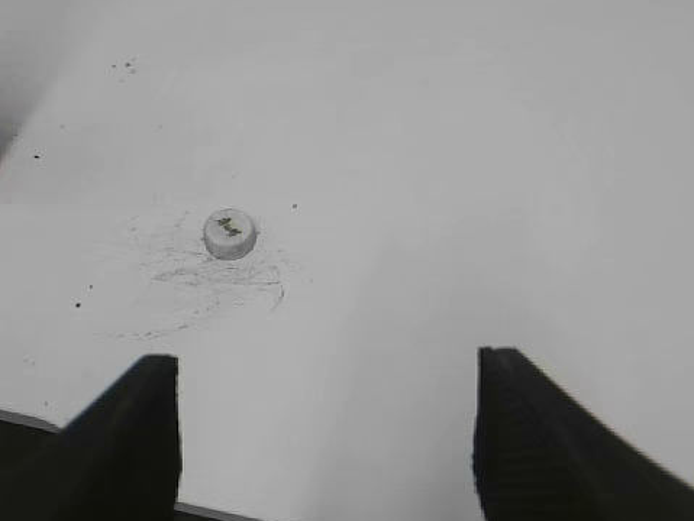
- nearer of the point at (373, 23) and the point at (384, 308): point at (384, 308)
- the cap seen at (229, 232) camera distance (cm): 41
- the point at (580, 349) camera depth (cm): 40
